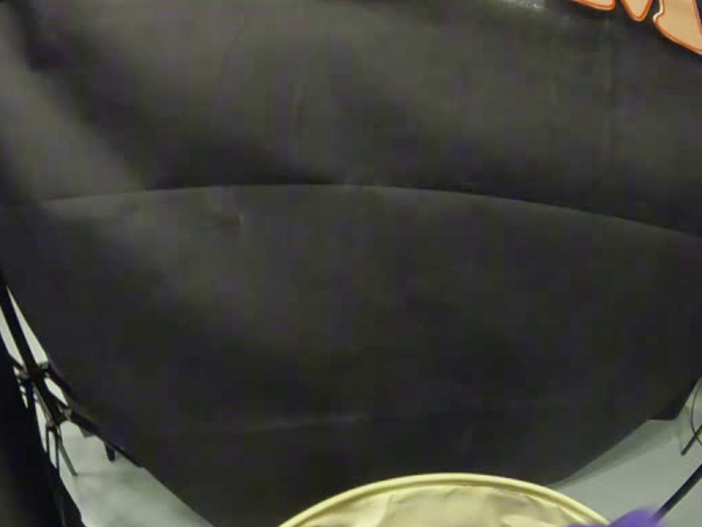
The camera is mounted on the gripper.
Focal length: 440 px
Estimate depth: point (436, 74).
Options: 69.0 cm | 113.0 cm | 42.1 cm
42.1 cm
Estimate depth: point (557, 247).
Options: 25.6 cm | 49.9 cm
49.9 cm
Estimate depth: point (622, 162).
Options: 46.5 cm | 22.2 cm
46.5 cm
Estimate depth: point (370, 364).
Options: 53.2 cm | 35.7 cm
53.2 cm
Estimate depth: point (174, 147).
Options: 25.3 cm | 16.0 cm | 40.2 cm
40.2 cm
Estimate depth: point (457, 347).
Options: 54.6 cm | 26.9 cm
54.6 cm
